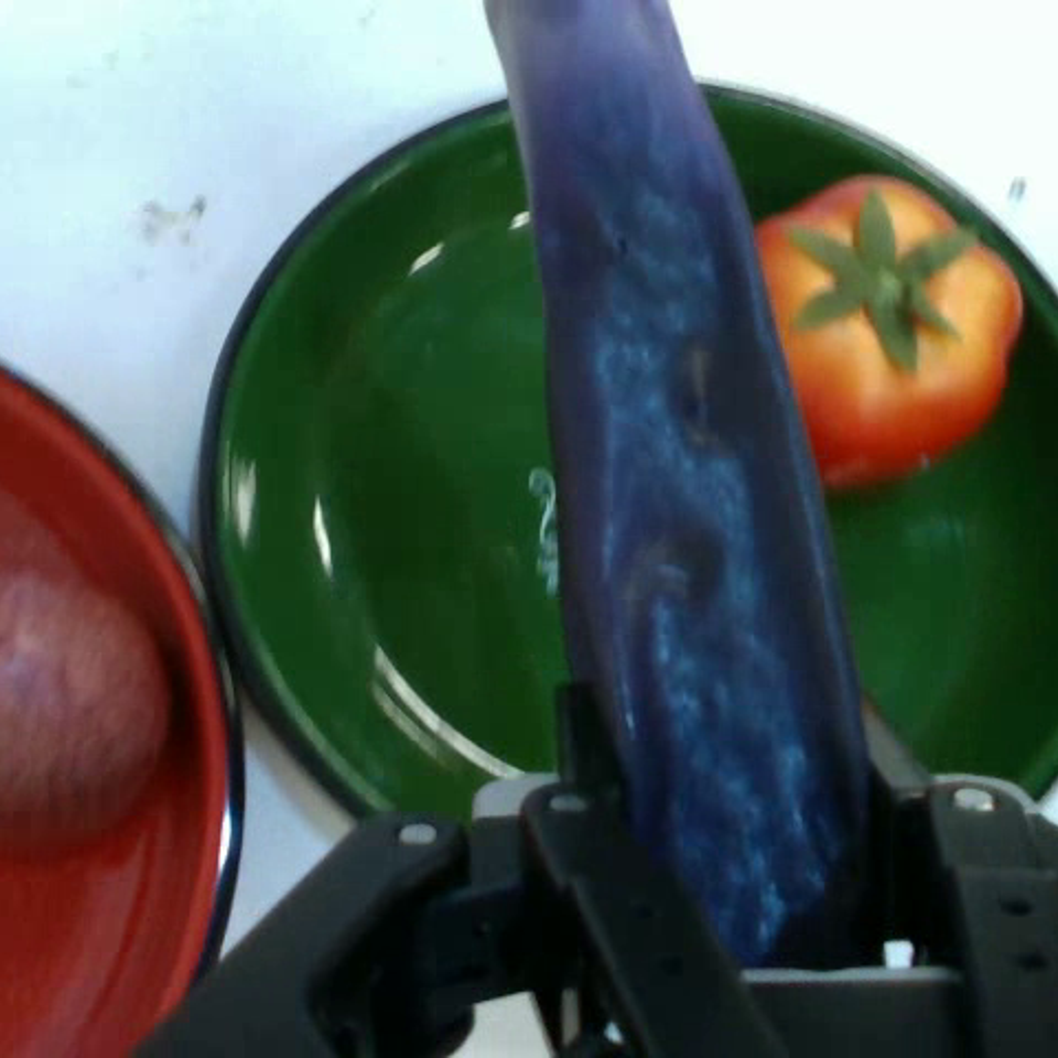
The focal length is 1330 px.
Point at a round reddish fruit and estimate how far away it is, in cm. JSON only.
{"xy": [14, 693], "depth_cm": 26.8}
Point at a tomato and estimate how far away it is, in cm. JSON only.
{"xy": [891, 322], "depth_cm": 29.8}
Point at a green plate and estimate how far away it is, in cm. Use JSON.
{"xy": [362, 574], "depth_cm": 33.6}
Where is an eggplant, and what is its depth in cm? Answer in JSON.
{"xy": [693, 549], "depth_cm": 16.1}
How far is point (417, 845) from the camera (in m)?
0.13
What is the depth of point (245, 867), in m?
0.32
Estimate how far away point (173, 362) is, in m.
0.35
